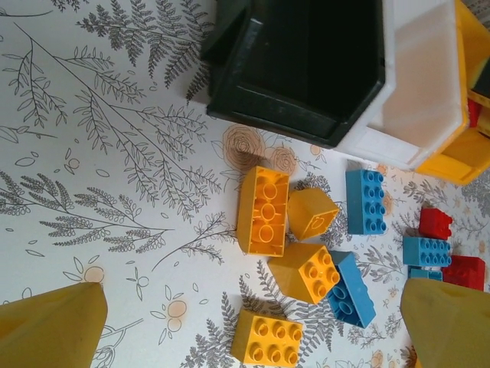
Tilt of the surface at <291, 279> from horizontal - 90°
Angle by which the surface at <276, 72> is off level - 4°
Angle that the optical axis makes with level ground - 58°
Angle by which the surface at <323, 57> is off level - 80°
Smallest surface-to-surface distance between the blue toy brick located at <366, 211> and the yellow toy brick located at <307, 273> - 69 millimetres
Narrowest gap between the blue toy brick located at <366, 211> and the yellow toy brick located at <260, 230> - 93 millimetres
